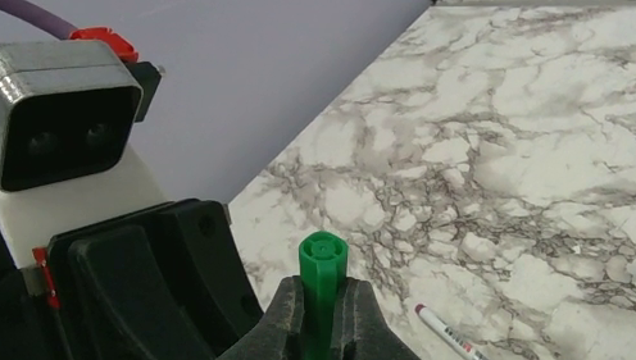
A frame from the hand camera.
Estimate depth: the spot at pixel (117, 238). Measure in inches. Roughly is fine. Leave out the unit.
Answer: 7
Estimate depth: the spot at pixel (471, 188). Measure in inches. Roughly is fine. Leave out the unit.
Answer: 21
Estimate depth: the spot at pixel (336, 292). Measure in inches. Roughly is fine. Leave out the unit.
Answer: 5
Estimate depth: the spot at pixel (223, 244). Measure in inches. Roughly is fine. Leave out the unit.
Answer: 8
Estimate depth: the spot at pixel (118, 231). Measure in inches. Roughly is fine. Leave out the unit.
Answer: 7
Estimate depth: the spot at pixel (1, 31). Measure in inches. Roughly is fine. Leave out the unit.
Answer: 25
